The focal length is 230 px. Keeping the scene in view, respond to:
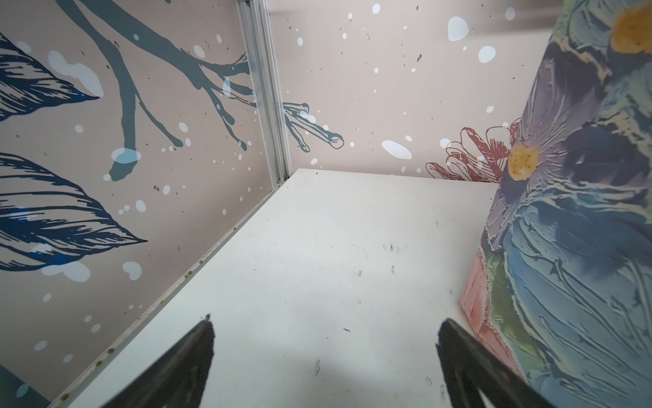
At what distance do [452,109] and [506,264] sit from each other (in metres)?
0.340

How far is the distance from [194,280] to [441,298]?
11.41 inches

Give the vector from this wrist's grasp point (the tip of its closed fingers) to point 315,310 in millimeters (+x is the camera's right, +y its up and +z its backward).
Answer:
(-9, -58, -145)

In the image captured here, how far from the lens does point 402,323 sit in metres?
0.222

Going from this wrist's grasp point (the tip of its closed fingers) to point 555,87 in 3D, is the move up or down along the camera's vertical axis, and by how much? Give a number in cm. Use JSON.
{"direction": "up", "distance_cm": 10.8}

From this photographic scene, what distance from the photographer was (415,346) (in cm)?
20.3

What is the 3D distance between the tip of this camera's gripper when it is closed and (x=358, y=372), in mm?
130

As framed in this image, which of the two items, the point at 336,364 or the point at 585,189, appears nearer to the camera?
the point at 585,189

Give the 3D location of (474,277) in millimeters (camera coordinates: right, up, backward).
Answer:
(134, -65, -204)

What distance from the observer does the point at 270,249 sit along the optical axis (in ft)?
1.057

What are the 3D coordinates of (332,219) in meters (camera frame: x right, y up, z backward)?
(0.013, -0.030, -0.370)

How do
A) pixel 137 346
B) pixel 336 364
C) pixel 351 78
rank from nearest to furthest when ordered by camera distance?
1. pixel 336 364
2. pixel 137 346
3. pixel 351 78

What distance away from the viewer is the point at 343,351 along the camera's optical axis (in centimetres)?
20.5

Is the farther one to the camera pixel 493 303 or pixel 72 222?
pixel 72 222

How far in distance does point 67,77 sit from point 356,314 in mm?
357

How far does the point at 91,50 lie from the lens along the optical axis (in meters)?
0.234

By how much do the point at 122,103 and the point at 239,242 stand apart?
0.692 feet

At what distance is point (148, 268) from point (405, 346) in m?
0.329

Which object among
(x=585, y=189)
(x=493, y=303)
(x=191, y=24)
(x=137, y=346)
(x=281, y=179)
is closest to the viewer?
(x=585, y=189)

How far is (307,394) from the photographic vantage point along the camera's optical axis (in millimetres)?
180

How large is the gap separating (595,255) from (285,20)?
0.513m

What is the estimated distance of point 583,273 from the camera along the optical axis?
106 millimetres

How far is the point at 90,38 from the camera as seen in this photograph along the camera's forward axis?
23.3 centimetres

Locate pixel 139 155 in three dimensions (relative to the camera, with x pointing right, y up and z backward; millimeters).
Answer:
(-232, 52, -287)

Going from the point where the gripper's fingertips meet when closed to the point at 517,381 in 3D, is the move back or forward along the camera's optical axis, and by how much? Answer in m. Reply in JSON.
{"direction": "back", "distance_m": 0.031}

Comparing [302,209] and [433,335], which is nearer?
[433,335]

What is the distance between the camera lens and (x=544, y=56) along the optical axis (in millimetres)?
132
